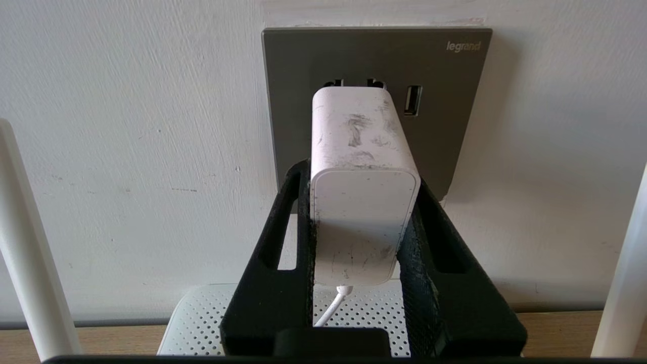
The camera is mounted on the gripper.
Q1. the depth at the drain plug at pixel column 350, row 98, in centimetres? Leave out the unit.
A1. not found

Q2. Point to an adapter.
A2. column 361, row 171

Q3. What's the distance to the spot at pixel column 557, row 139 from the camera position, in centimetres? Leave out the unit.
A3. 16

